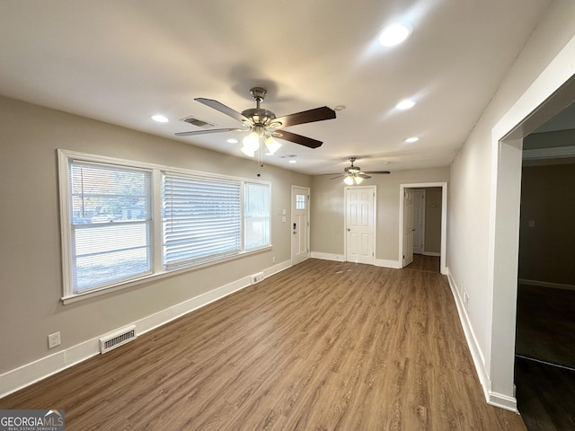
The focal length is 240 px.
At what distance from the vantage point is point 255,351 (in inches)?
104

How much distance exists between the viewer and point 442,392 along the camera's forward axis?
203 centimetres

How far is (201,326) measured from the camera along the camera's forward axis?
3.17 meters

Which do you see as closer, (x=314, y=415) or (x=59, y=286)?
(x=314, y=415)

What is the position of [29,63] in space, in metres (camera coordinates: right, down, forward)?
(-1.68, -0.99, 1.55)

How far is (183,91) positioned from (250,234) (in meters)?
3.22

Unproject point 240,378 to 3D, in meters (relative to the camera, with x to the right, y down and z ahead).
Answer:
(-0.44, 1.51, 2.21)

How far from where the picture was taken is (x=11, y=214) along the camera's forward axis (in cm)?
207

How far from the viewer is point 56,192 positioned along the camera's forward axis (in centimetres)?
232

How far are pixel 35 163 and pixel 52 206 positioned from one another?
400mm

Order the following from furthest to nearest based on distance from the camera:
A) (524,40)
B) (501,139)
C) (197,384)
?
(197,384)
(501,139)
(524,40)

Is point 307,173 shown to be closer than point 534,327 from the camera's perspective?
No

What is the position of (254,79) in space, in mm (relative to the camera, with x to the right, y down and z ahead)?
(-240, -994, 1750)

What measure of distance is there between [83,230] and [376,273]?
5381mm

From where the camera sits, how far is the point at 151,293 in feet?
10.3

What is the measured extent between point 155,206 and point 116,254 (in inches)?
28.9

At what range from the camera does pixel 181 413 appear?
6.03 feet

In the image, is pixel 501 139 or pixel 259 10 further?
pixel 501 139

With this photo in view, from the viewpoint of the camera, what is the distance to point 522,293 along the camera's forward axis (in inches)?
169

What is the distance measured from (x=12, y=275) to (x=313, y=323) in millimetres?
3122

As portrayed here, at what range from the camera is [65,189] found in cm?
236

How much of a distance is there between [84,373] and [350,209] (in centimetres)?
595

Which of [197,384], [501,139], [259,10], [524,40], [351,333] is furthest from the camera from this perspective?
[351,333]
